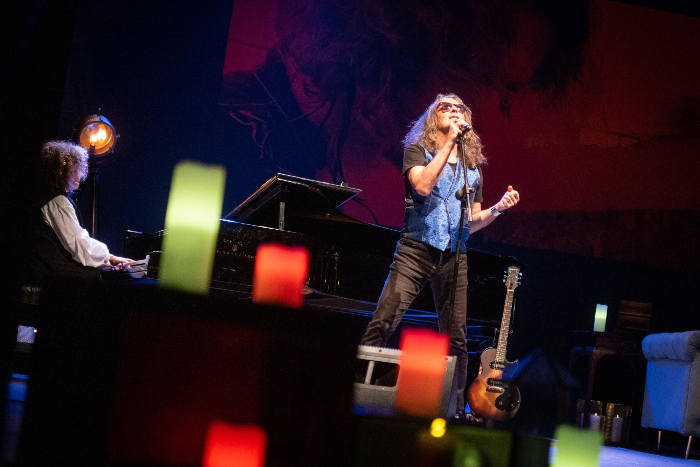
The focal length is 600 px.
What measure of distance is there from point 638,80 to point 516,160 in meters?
1.41

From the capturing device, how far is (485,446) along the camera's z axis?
120 cm

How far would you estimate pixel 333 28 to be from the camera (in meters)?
5.04

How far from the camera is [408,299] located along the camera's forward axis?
106 inches

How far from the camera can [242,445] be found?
1.03 m

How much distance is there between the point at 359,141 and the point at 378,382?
99.6 inches

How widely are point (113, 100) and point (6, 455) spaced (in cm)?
394

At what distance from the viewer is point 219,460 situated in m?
1.03

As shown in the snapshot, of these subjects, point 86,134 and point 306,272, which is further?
point 86,134

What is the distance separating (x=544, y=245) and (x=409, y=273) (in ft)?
9.93

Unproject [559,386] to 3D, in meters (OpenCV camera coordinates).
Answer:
(0.45, 0.33, 1.28)

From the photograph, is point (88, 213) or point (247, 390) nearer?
point (247, 390)

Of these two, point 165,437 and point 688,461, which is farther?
point 688,461

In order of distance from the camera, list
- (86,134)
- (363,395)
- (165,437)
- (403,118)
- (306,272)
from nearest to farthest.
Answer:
(165,437)
(363,395)
(306,272)
(86,134)
(403,118)

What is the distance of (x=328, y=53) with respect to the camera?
5035 mm

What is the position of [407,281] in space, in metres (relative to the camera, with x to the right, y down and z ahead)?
(0.26, 0.21, 2.68)

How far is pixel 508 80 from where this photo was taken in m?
5.34

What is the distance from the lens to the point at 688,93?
5566mm

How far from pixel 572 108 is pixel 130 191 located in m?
3.89

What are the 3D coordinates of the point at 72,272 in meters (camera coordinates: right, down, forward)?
(-1.66, 0.23, 3.59)

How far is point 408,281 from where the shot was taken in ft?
8.80

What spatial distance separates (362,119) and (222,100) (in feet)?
3.84

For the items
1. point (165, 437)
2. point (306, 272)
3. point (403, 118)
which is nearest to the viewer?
point (165, 437)
